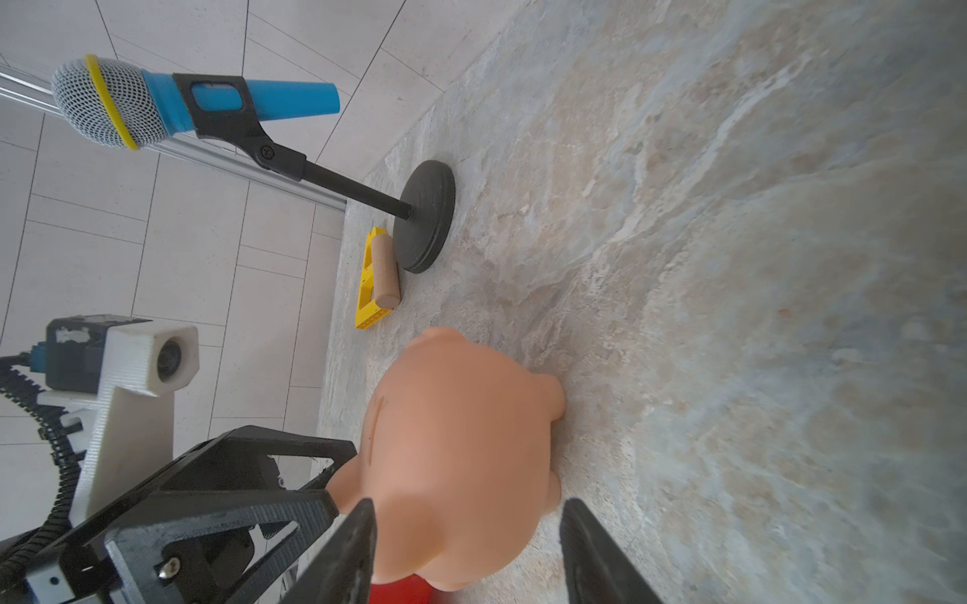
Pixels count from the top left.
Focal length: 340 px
The left-right offset of the wooden cylinder seen at column 385, row 272 with respect to the end effector is 10.5 centimetres left.
Centering the claw on the stand seen at column 425, row 217 means moving it 4.8 centimetres left and 1.9 centimetres up.
The gripper's remaining advance to be level with the wooden cylinder seen at column 385, row 272 is 33.1 centimetres.
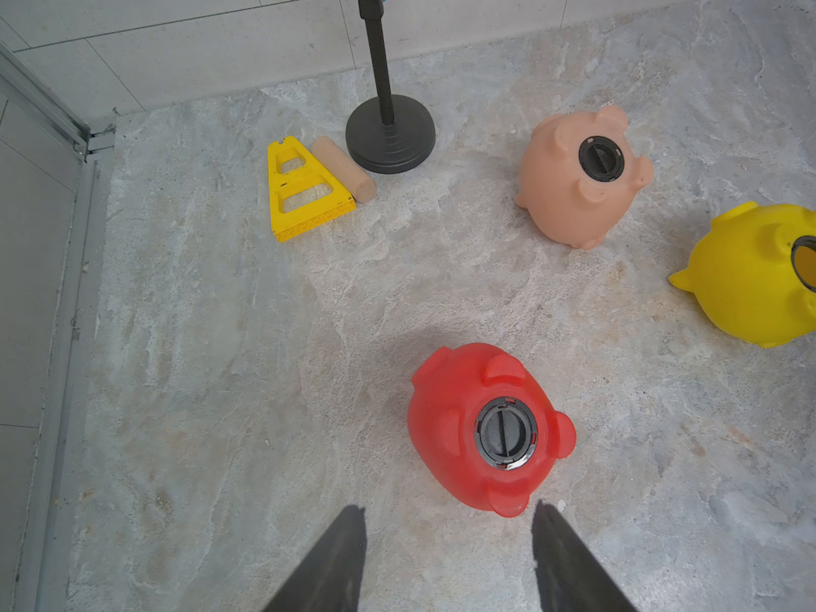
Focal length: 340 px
The left-right offset of the tan cylinder with respect to the end effector is 12.2 centimetres left.
The gripper's remaining advance to be level with the tan cylinder is 36.0 centimetres.
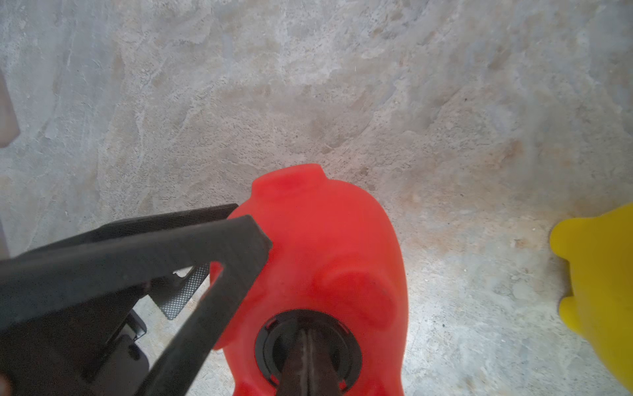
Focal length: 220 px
The left-right offset of the red pig seen at column 325, row 247 with respect to the end effector is 0.7 centimetres right.
The gripper's remaining advance to be level with the red pig seen at column 325, row 247 is 0.7 centimetres.
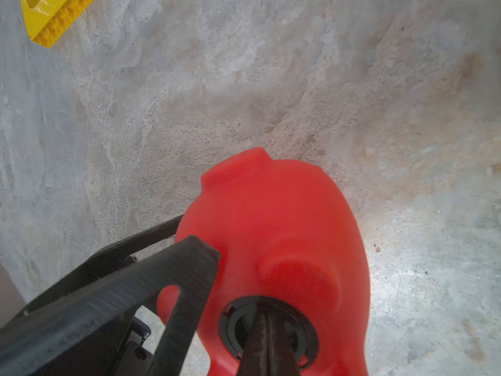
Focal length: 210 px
The left-right offset of the red piggy bank seen at column 278, row 227 with respect to the end effector is 0.4 centimetres right.
